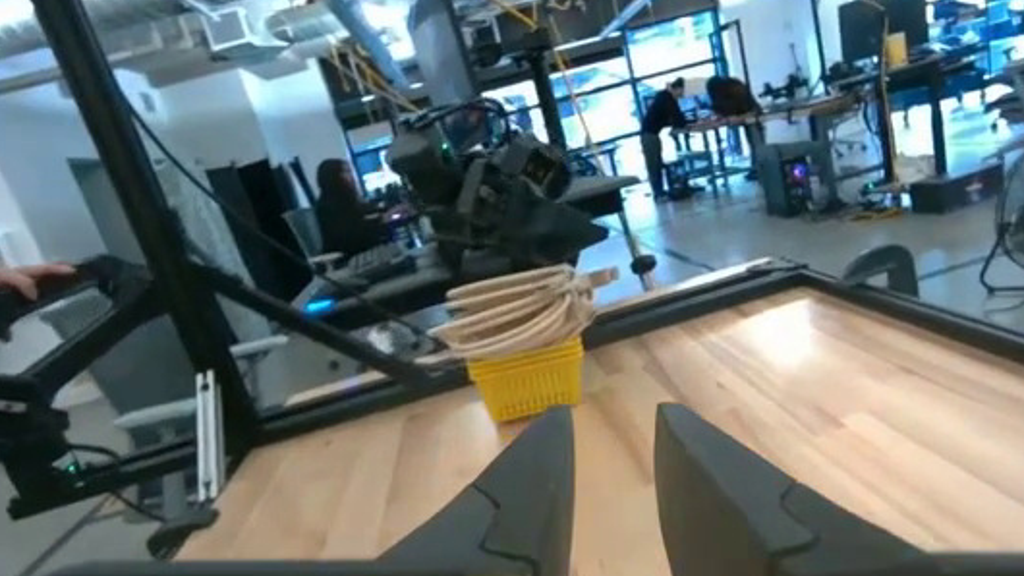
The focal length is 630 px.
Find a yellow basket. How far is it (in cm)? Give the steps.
Location: (530, 379)
Endpoints: (479, 393), (581, 370)
Apparent size = √((581 − 479)² + (393 − 370)²) = 105 px
Physical size ≈ 10.3 cm
Distance = focal length × physical size / apparent size = 630 × 10.3 / 105 = 61.8 cm
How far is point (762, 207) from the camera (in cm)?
555.2
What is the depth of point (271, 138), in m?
5.20
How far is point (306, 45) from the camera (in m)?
5.07
